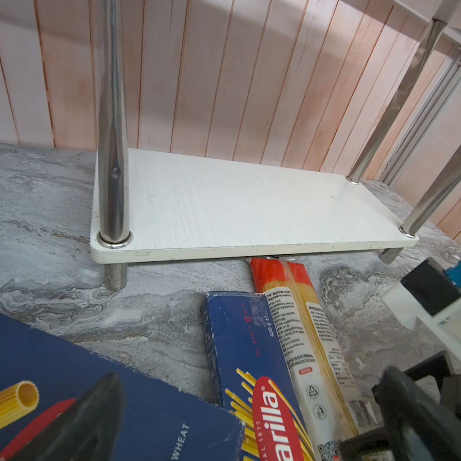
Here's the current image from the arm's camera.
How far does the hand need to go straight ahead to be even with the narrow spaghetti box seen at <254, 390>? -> 8 cm
